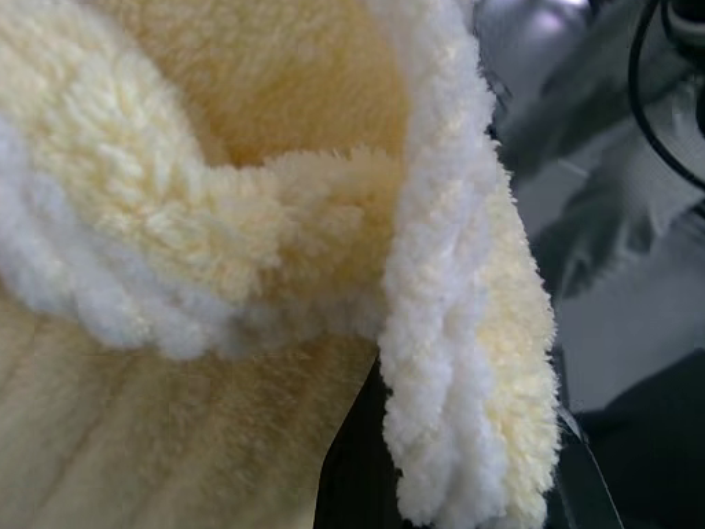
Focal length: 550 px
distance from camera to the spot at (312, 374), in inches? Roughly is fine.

Its depth is about 3 inches.

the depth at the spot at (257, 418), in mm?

About 87 millimeters from the camera.

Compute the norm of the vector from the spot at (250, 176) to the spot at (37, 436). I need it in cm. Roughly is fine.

I'd say 6 centimeters.

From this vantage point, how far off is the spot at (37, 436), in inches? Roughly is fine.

Somewhere near 3 inches.

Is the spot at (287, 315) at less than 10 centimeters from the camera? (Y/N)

Y

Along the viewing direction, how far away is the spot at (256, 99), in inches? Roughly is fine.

Estimated at 3 inches.

